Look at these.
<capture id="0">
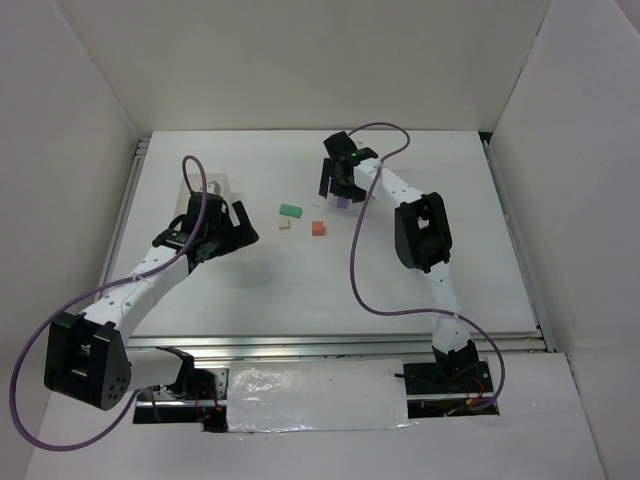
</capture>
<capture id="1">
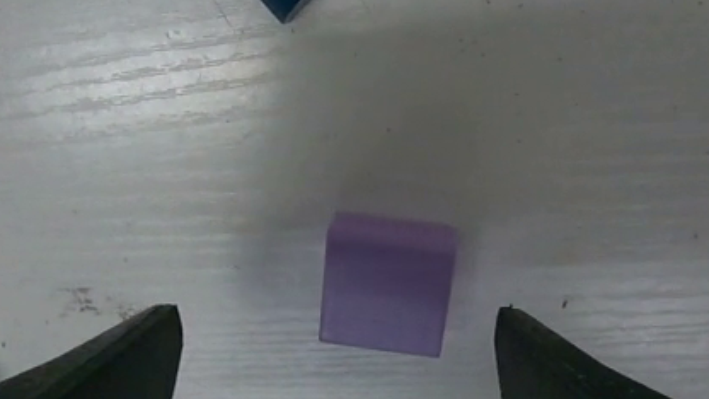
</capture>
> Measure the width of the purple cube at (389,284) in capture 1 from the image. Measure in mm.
About 29 millimetres
